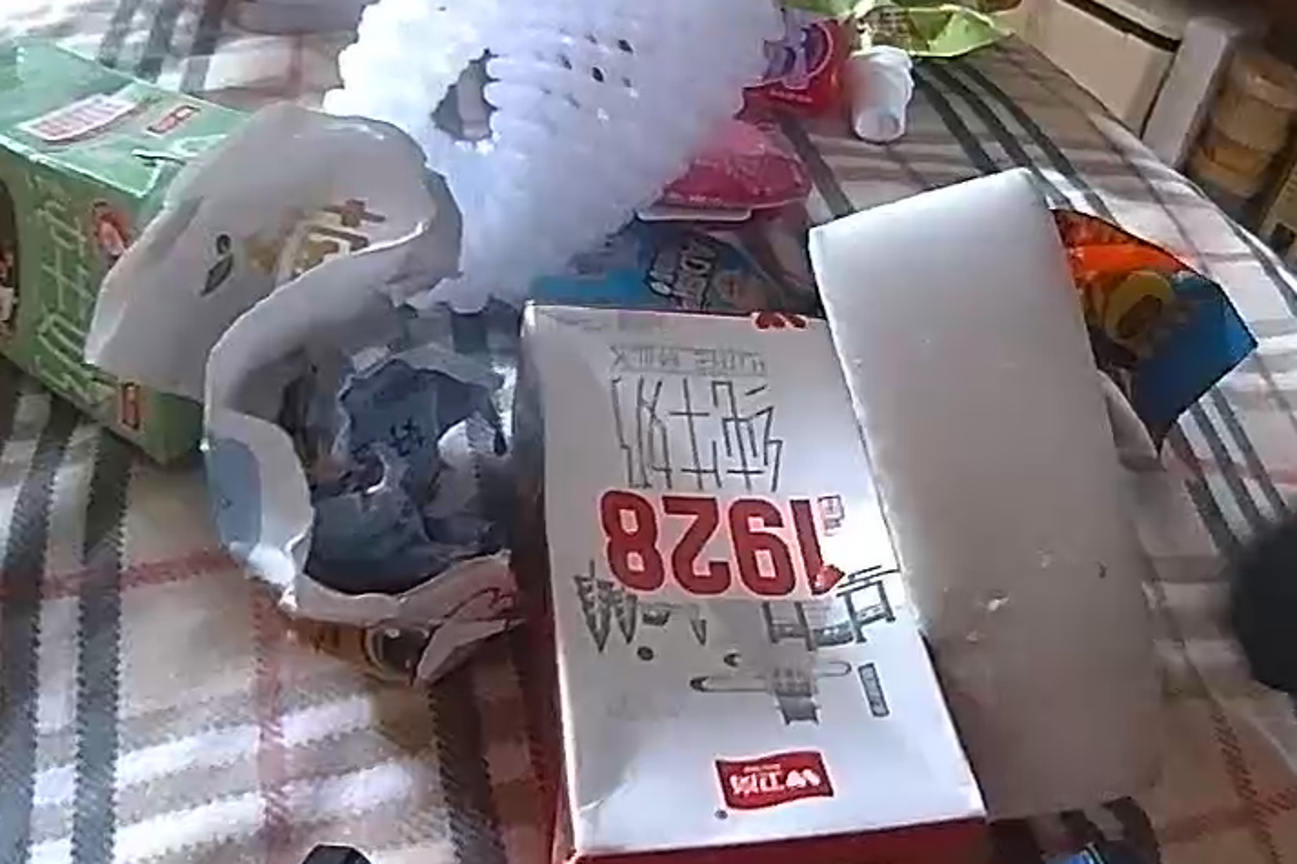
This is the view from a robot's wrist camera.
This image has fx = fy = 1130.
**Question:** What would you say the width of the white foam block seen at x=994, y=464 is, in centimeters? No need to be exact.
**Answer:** 3 cm.

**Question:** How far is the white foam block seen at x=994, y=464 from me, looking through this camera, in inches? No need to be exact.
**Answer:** 5 in.

